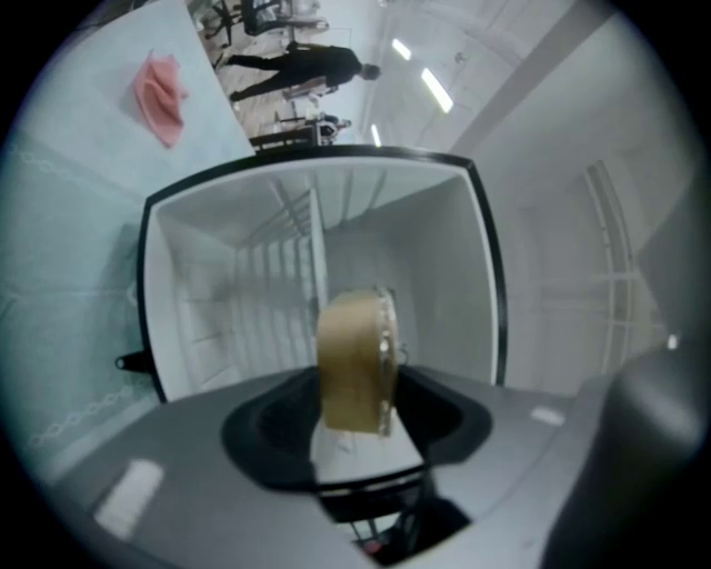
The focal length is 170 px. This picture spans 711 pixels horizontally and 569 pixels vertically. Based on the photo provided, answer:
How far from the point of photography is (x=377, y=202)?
0.789ft

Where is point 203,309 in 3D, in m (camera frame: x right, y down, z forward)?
(-0.246, 0.041, 0.211)

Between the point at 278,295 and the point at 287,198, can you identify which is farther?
the point at 278,295

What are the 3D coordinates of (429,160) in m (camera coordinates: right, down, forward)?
(0.086, -0.150, 0.167)

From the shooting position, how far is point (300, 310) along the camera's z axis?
33.1cm

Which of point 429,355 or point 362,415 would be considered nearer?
point 362,415

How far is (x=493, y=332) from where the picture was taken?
169mm

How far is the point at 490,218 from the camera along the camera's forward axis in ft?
0.576

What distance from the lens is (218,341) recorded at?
23.3 cm

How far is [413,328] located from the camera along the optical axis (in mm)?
365

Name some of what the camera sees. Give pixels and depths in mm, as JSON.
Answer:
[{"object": "container", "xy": [353, 361], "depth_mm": 91}]

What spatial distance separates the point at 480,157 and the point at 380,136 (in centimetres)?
362.9

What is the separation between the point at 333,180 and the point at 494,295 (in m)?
0.236

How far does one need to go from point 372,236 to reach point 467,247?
0.208 m

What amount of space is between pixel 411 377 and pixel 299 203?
0.234 meters

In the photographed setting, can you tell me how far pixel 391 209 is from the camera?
264mm

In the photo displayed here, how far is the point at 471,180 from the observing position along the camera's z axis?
176 mm
